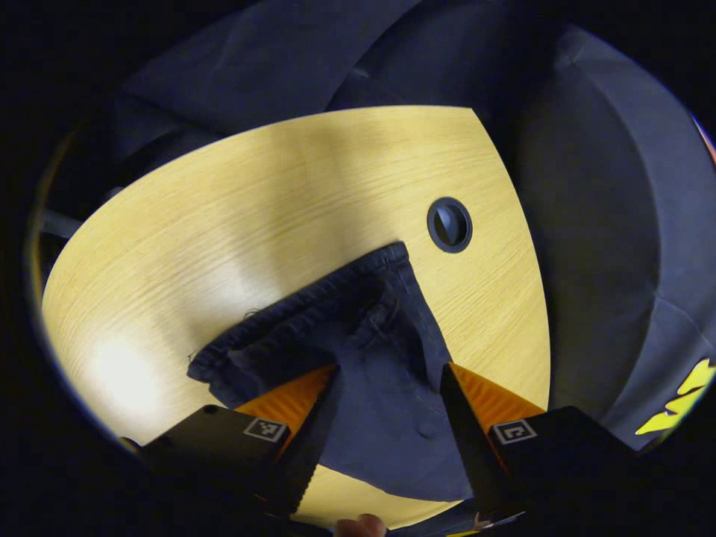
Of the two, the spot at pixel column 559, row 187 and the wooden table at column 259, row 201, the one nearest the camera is the wooden table at column 259, row 201.
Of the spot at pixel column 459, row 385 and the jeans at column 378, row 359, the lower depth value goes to the spot at pixel column 459, row 385.
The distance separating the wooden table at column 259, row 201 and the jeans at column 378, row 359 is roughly 6.2 inches.
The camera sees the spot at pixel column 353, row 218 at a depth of 7.0 inches.
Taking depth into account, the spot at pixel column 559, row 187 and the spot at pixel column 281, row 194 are 13.2 inches apart.
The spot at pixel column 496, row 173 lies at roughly 9.7 inches from the camera.
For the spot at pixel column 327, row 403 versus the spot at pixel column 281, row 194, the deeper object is the spot at pixel column 281, row 194.
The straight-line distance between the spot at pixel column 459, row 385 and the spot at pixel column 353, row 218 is 5.8 inches.
